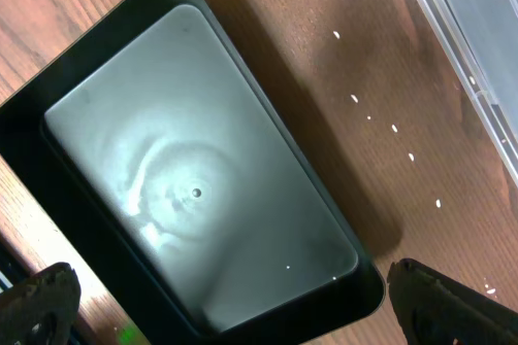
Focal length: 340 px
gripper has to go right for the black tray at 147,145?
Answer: No
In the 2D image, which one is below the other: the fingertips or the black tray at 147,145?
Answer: The fingertips
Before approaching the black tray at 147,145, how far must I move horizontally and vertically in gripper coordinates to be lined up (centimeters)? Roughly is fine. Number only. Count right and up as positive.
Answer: [-7, -4]
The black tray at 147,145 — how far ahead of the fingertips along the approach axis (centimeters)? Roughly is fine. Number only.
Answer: 18
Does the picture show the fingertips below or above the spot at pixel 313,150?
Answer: Below
